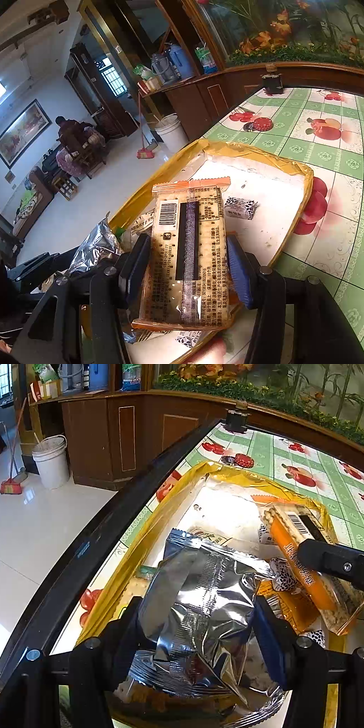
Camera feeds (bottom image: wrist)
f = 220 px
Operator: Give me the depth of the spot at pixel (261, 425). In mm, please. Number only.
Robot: 1050
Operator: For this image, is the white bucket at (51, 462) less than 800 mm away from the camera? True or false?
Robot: False
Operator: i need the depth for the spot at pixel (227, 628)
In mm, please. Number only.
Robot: 92
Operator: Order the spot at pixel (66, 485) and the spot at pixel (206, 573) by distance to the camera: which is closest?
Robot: spot at pixel (206, 573)
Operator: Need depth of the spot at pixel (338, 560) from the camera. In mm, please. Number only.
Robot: 98
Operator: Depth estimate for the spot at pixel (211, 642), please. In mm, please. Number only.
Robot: 89
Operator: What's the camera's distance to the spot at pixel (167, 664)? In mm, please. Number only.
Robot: 85
